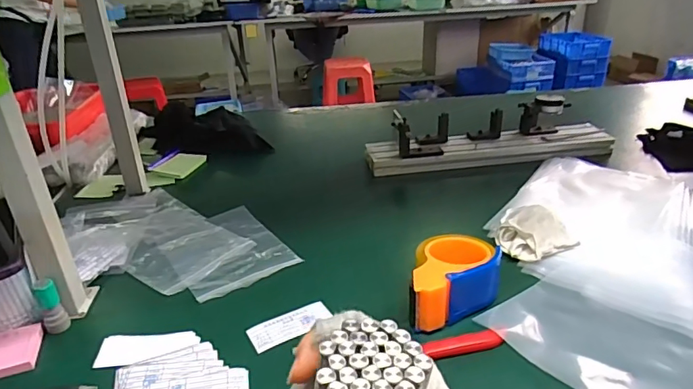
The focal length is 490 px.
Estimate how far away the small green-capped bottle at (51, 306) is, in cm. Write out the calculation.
Edge pixels: (38, 280), (62, 333)
True span ≈ 6.6 cm
Span in the image = sqrt((62 - 38)^2 + (333 - 280)^2) = 58 px
Depth = focal length * true span / span in the image = 490 * 6.6 / 58 = 55.8 cm
